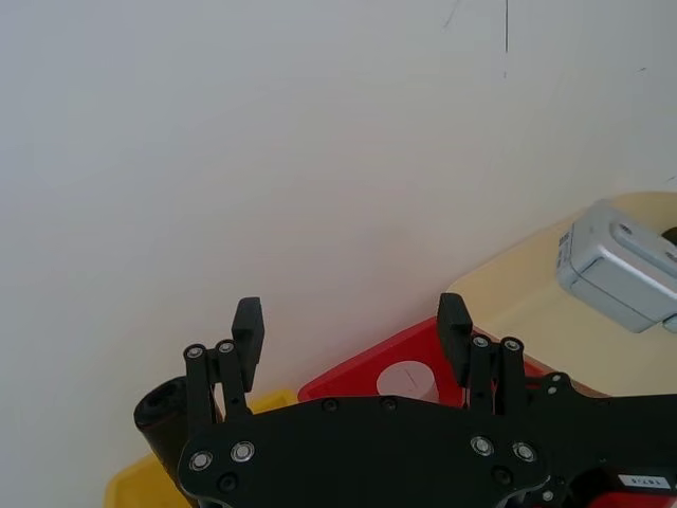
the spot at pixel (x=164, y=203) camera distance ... 13.0 in
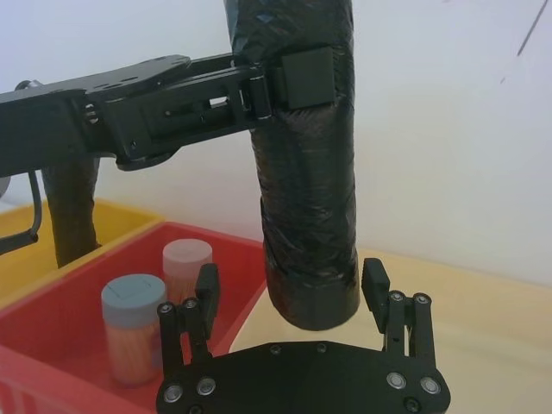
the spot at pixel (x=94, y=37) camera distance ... 17.0 in
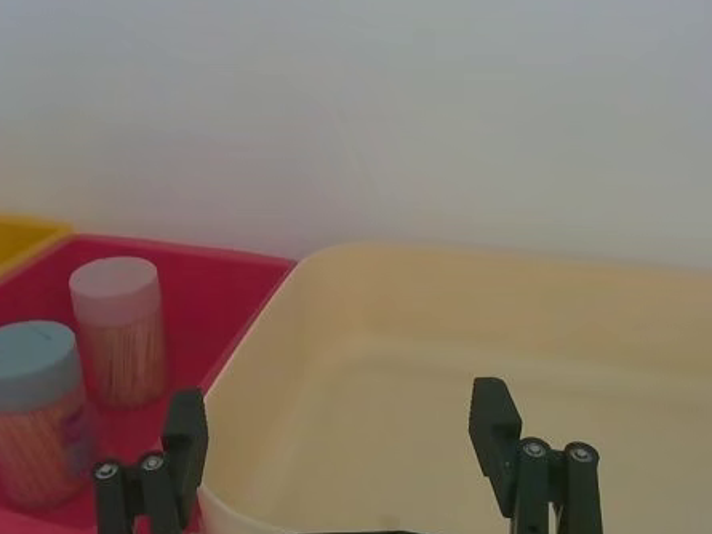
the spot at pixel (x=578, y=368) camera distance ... 16.3 in
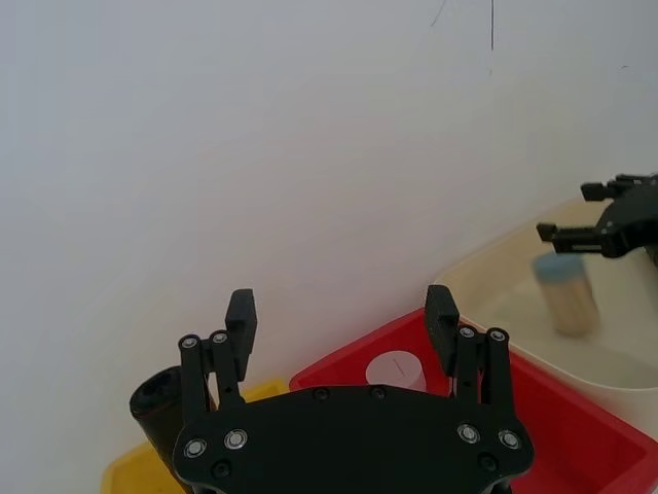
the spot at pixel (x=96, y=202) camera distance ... 12.3 in
